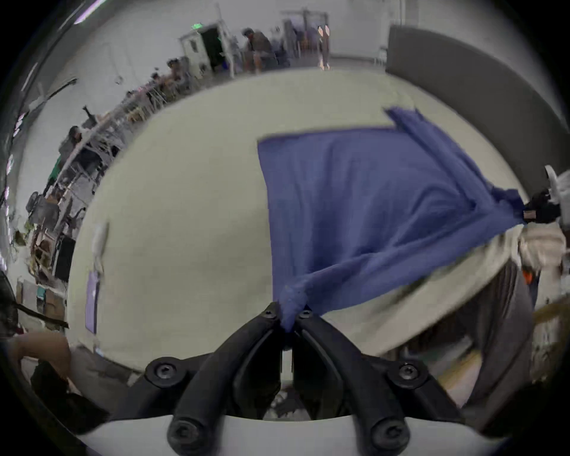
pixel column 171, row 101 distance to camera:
278.9 centimeters
